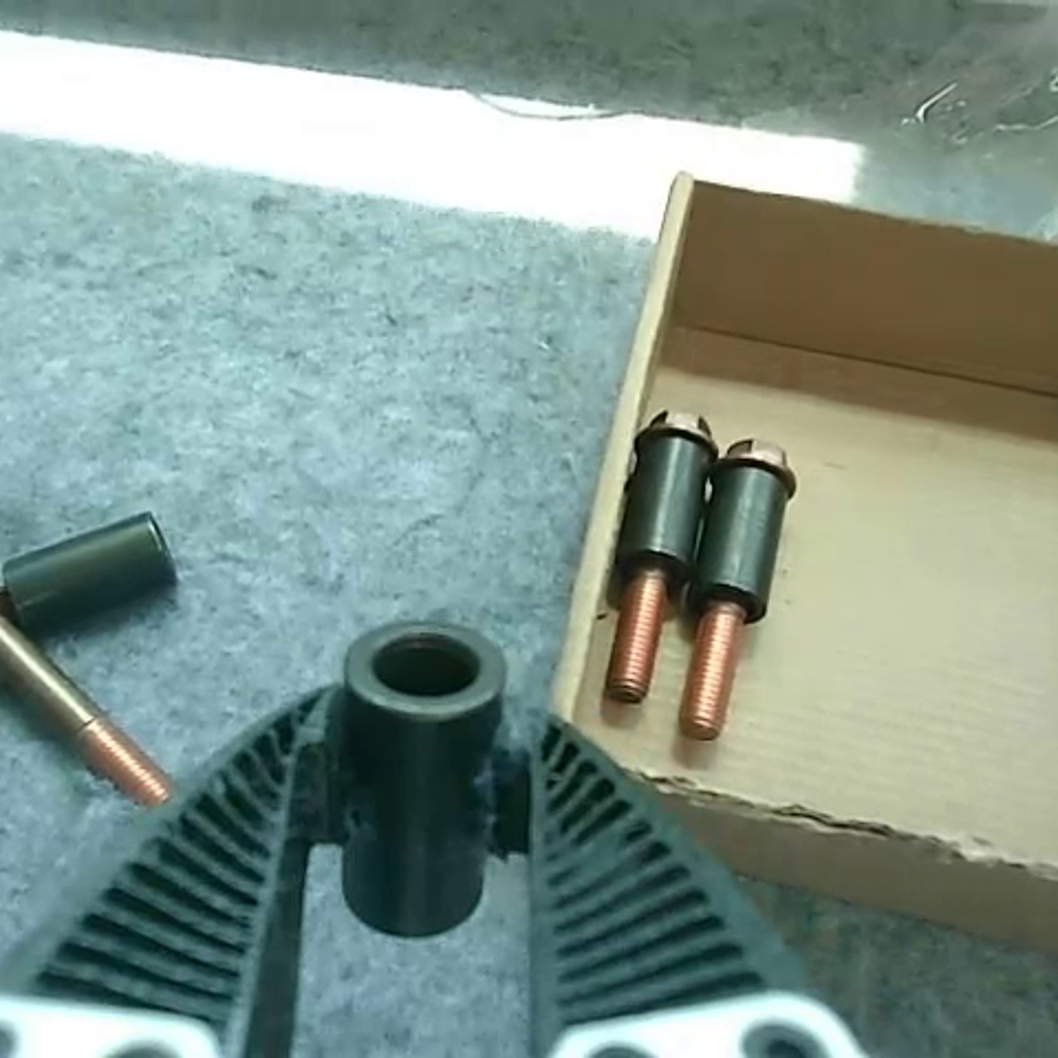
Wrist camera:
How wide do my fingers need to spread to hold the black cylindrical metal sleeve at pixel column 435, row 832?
17 mm
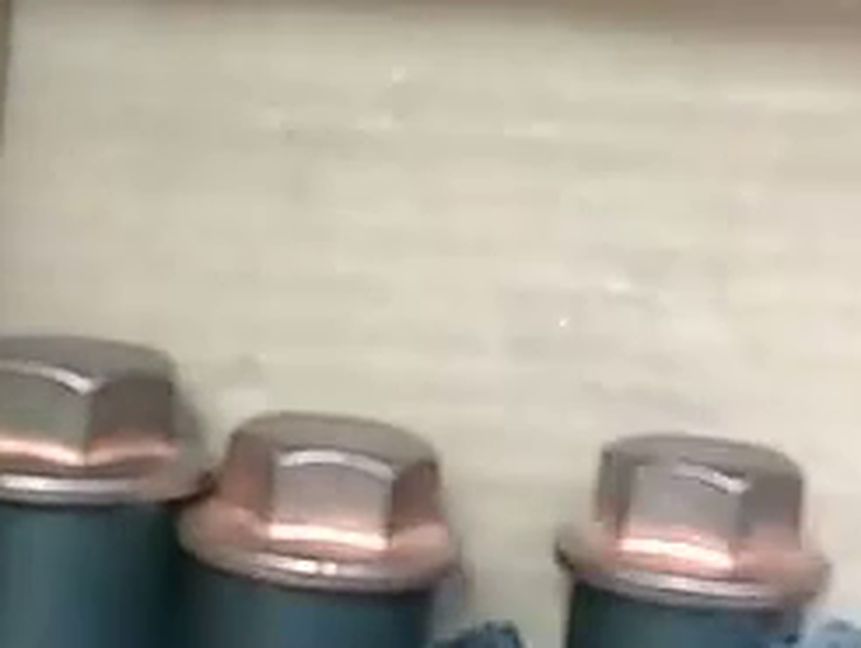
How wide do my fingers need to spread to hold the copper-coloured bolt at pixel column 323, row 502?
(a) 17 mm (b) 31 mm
a
